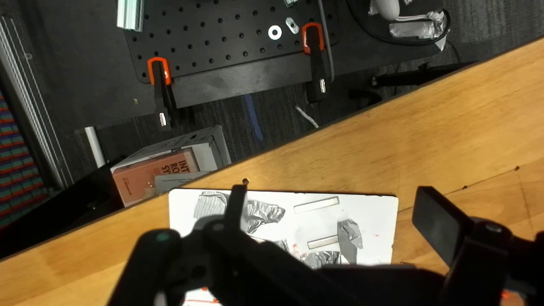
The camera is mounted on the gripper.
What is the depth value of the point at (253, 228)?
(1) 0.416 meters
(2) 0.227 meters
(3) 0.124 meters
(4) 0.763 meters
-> (1)
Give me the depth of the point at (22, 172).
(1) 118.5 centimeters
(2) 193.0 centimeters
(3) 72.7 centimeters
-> (1)
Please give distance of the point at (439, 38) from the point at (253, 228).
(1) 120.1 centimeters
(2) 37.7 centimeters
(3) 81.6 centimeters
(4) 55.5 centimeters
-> (2)
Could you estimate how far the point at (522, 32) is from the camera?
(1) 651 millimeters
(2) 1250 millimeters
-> (2)
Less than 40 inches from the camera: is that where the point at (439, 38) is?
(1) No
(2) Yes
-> (2)
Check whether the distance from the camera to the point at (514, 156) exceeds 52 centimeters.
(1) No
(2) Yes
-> (1)
